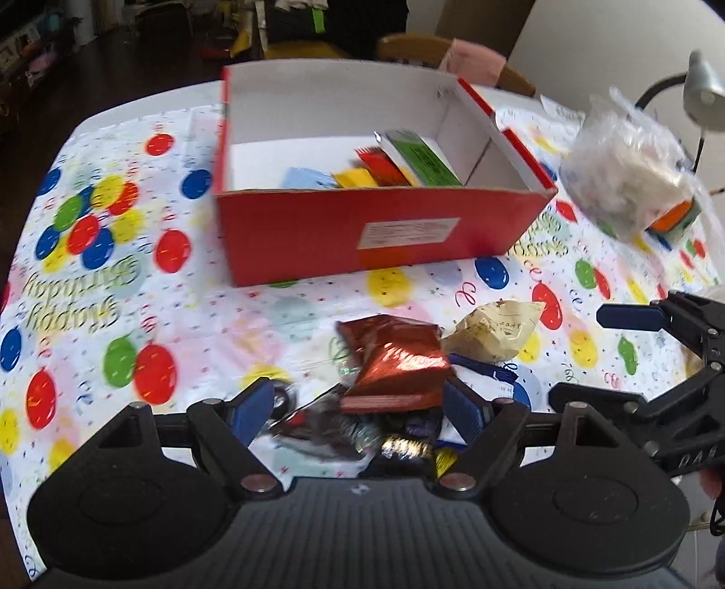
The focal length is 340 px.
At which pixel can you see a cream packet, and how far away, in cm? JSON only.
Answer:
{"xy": [494, 326], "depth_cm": 22.7}

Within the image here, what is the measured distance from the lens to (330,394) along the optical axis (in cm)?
23.7

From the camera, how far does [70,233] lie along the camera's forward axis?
0.27 m

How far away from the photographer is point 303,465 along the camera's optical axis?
8.58 inches

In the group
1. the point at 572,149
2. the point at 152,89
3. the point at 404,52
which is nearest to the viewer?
the point at 572,149

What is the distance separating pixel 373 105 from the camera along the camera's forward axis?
0.36 metres

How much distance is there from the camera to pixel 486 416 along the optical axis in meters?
0.10

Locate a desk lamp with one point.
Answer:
[698,86]

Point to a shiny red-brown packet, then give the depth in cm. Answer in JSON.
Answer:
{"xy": [394, 363], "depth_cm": 20.4}

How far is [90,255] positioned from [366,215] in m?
0.28

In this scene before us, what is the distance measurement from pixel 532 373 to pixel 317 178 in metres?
0.29

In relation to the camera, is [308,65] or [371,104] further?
[371,104]

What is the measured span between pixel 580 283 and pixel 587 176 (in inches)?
7.65

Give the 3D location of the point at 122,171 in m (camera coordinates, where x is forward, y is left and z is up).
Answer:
(0.316, 0.287, 0.159)

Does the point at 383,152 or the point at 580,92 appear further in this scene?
the point at 580,92

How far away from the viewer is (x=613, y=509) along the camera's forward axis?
41mm

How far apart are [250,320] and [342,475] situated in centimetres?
13.9

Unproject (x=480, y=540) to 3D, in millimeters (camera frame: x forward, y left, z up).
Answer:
(43, -20, -39)

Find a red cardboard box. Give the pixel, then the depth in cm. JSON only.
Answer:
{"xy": [381, 227], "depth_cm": 24.5}

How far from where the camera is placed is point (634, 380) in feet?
1.00

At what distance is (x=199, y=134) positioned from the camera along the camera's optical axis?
361mm
